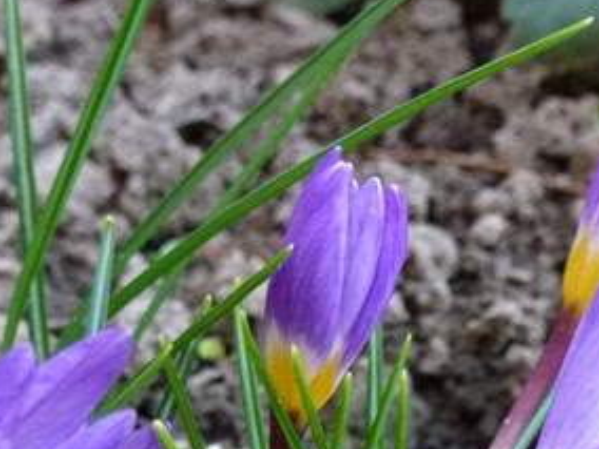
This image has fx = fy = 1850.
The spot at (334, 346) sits 21.3 centimeters from the camera.
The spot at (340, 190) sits 20.8 centimeters from the camera.
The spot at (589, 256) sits 23.6 centimeters from the camera.
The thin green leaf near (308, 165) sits 23.1 centimeters from the camera.
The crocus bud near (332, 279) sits 20.9 centimeters from the camera.
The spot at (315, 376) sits 21.5 centimeters from the camera.
